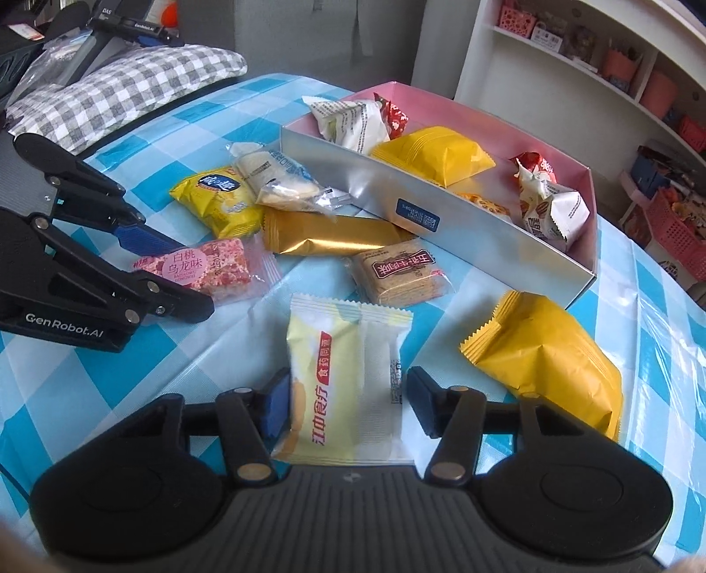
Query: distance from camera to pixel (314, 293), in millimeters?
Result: 194mm.
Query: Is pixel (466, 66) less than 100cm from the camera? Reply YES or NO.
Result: YES.
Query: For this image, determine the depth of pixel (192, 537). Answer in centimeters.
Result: 3.6cm.
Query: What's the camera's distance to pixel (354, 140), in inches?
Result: 9.5in.
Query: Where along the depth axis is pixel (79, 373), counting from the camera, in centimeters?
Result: 14.2cm.
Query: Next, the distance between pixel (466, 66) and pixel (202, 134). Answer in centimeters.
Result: 68.1cm.
